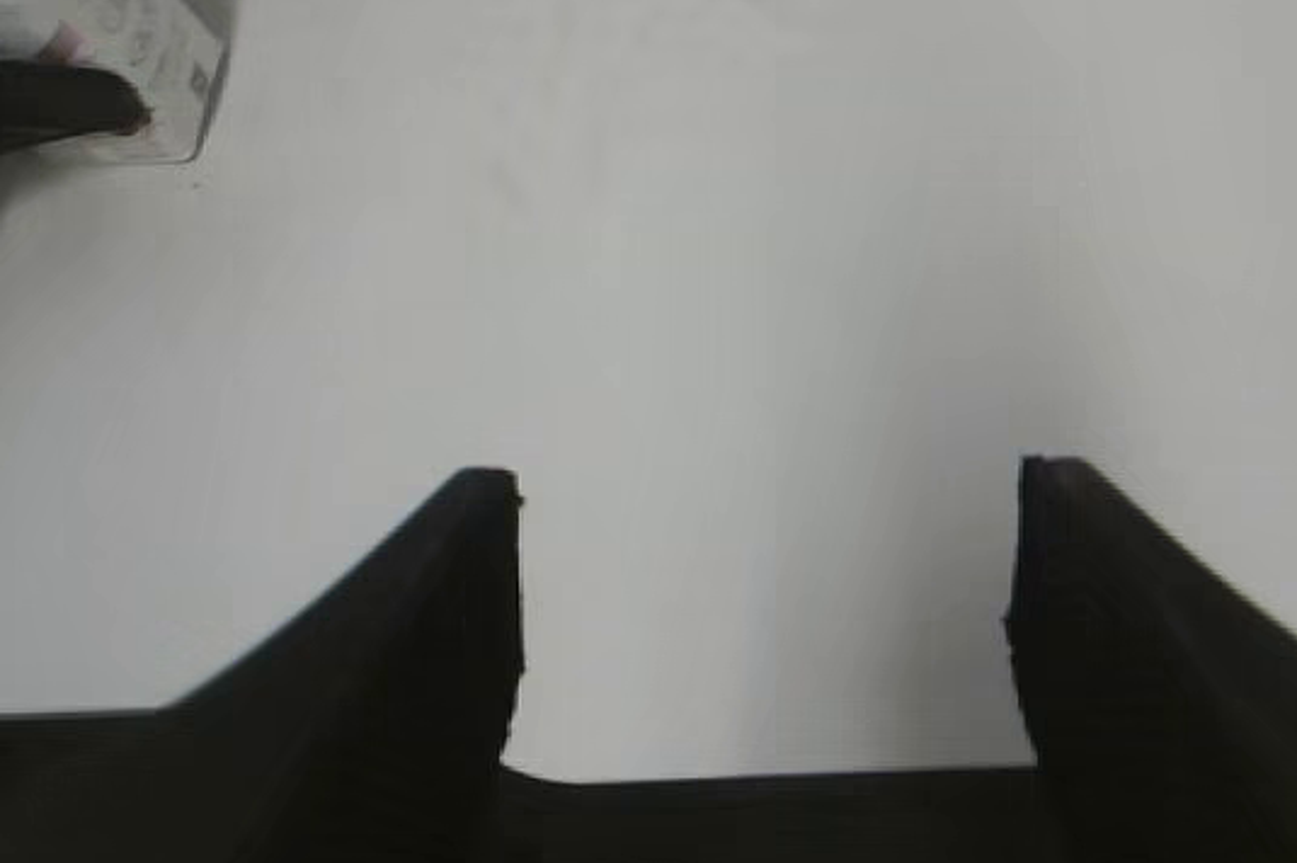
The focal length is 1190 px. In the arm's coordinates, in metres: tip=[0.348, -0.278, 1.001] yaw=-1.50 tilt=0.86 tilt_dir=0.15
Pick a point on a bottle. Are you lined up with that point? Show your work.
Bottle: at (83, 3)
Spot straight below the gripper: (834, 739)
Gap right in the image ≈ -0.220 m
Gap up in the image ≈ 0.212 m
Image right, in the arm's axes = (cos(yaw), sin(yaw)) = (cos(-1.50), sin(-1.50)) = (0.071, -0.997)
Image up, in the arm's axes = (-sin(yaw), cos(yaw)) = (0.997, 0.071)
Move = gap right × image right + gap up × image up = -0.220 × (0.071, -0.997) + 0.212 × (0.997, 0.071) = (0.196, 0.234) m
Goal = tip + move = (0.348, -0.278) + (0.196, 0.234) = (0.544, -0.044) m
Distance to move = √(0.196² + 0.234²) = 0.305 m
Lined up (within 0.02 m)? 0.305 ≥ 0.02, so no
